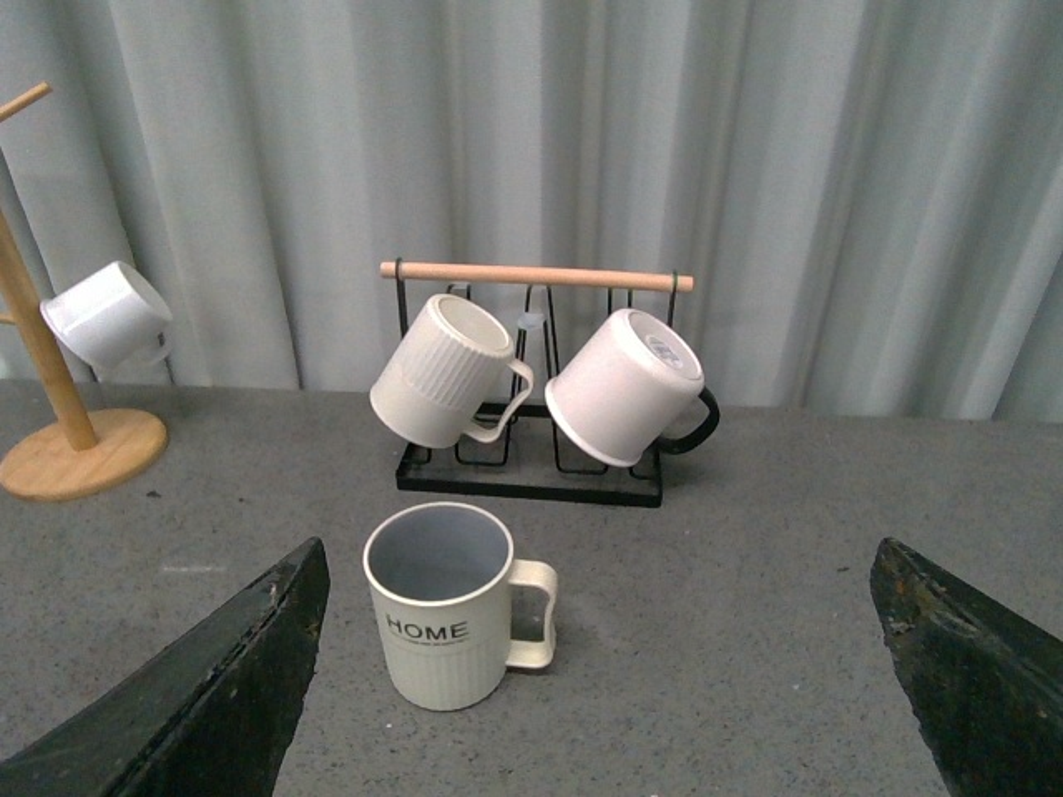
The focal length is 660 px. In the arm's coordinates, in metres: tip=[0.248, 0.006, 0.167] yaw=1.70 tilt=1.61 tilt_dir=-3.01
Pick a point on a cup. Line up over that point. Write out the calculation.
Cup: pixel (440, 565)
Going straight down, the gripper lands: below the image
Gap right in the image ≈ -0.072 m
Gap up in the image ≈ 0.252 m
Image right, in the arm's axes = (cos(yaw), sin(yaw)) = (cos(1.70), sin(1.70)) = (-0.129, 0.992)
Image up, in the arm's axes = (-sin(yaw), cos(yaw)) = (-0.992, -0.129)
Move = gap right · image right + gap up · image up = -0.072 · (-0.129, 0.992) + 0.252 · (-0.992, -0.129) = (-0.241, -0.104) m
Target = tip + move = (0.248, 0.006) + (-0.241, -0.104) = (0.007, -0.098) m
Length of the move = √((-0.241)² + (-0.104)²) = 0.262 m
Lined up to begin with (within 0.02 m)? 0.262 ≥ 0.02, so no
